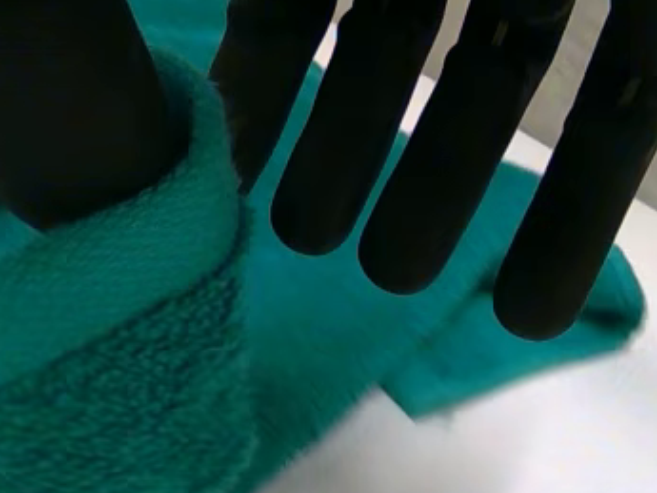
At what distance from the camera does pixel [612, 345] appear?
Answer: 0.339 meters.
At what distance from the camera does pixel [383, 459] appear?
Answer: 0.218 meters.
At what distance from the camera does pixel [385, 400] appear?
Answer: 0.237 meters.
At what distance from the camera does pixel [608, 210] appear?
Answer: 0.126 meters.
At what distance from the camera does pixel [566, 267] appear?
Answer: 0.127 meters.
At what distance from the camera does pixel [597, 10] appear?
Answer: 0.601 meters.
